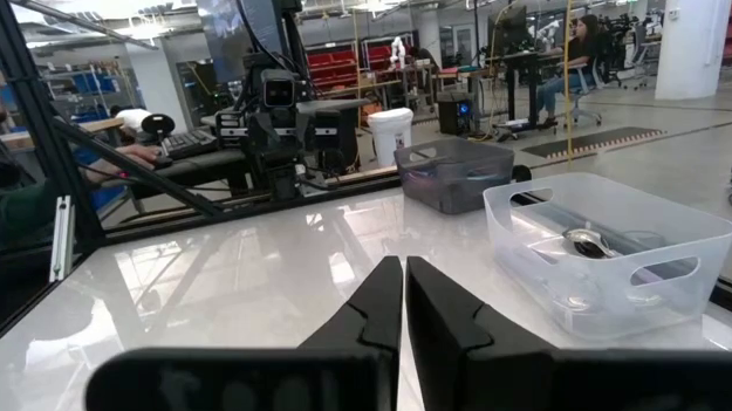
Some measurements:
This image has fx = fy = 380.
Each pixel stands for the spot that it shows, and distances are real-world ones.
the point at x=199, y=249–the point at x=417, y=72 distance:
384.0 centimeters
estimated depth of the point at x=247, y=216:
68.6 centimeters
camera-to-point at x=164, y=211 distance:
73.3 centimeters
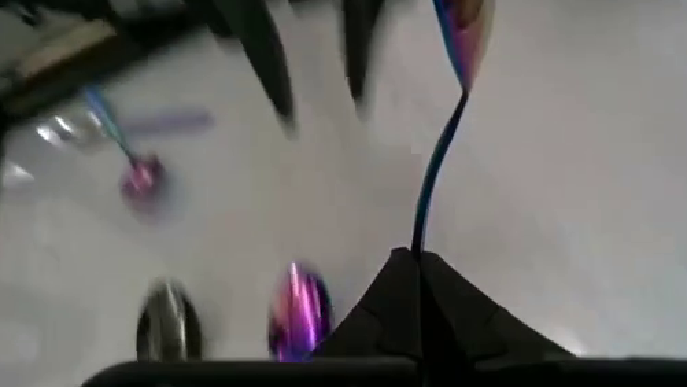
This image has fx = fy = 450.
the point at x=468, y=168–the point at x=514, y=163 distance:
3.1 centimeters
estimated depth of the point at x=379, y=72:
39.2 centimeters
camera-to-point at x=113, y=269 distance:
35.8 centimeters
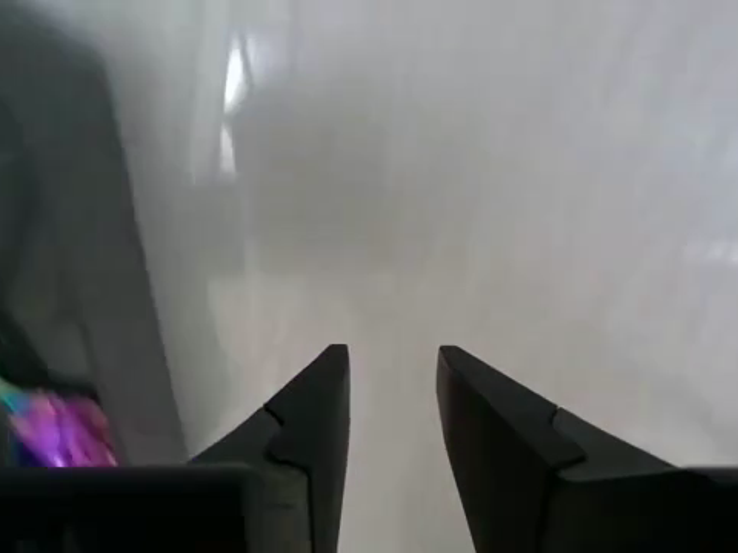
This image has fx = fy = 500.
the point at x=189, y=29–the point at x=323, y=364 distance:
12.1 centimeters
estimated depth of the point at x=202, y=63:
15.7 centimeters
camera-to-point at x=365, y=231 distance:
17.7 centimeters
